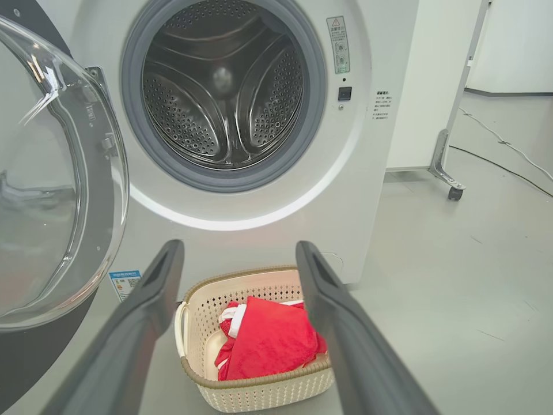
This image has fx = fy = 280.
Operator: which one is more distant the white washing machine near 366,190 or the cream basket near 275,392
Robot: white washing machine
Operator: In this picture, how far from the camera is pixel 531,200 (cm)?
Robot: 110.8
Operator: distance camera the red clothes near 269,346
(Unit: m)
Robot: 0.472
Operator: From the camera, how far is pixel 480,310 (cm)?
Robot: 66.7
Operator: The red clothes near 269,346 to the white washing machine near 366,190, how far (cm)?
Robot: 32.7
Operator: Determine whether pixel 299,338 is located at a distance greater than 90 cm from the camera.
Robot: no
